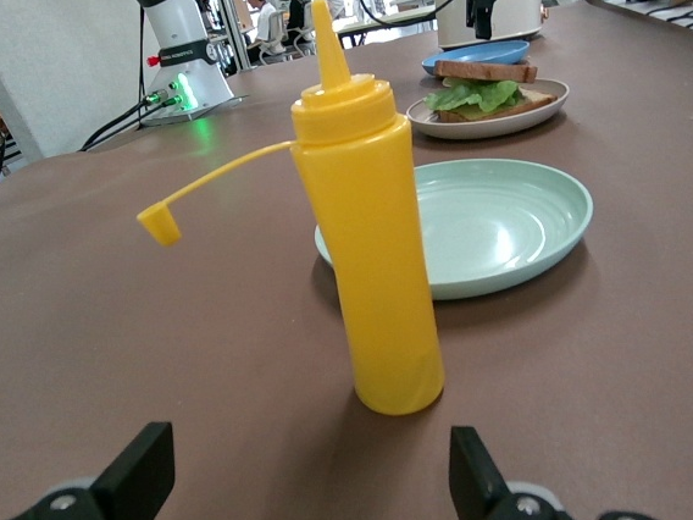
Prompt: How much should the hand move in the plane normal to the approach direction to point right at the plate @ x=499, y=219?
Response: 0.129 m to the right, 0.070 m up

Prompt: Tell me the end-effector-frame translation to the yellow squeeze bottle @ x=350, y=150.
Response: 0.012 m to the right, 0.098 m up, 0.007 m forward

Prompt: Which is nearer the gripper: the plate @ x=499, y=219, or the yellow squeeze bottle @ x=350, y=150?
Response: the yellow squeeze bottle

